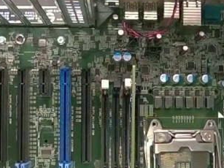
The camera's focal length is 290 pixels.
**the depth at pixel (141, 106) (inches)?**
Around 11.1in.

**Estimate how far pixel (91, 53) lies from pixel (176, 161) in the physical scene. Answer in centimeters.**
Around 13.6cm.

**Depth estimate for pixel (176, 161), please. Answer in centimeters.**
Around 27.5cm.

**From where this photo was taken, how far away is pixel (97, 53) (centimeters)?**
Around 28.9cm.

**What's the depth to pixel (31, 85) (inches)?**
Around 11.2in.

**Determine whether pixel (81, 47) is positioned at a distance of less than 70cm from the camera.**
Yes.

